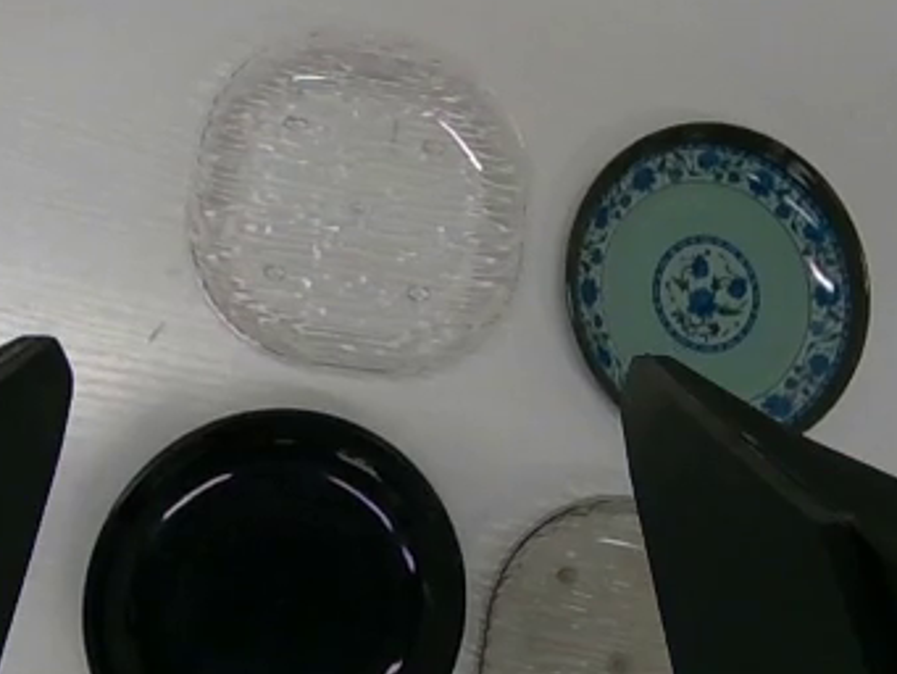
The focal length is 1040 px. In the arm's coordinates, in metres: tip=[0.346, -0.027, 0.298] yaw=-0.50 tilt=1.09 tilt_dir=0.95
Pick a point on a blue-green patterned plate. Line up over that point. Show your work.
Blue-green patterned plate: at (716, 256)
Spot straight below the gripper: (213, 418)
Error right in the picture ≈ 0.228 m
Error up in the picture ≈ 0.077 m
Picture right, in the arm's axes = (cos(yaw), sin(yaw)) = (cos(-0.50), sin(-0.50)) = (0.878, -0.479)
Picture up, in the arm's axes = (-sin(yaw), cos(yaw)) = (0.479, 0.878)
Move = error right · picture right + error up · picture up = 0.228 · (0.878, -0.479) + 0.077 · (0.479, 0.878) = (0.237, -0.042) m
Goal = tip + move = (0.346, -0.027) + (0.237, -0.042) = (0.583, -0.069) m
Length of the move = √(0.237² + (-0.042)²) = 0.241 m
Already lined up (within 0.02 m)? 0.241 ≥ 0.02, so no
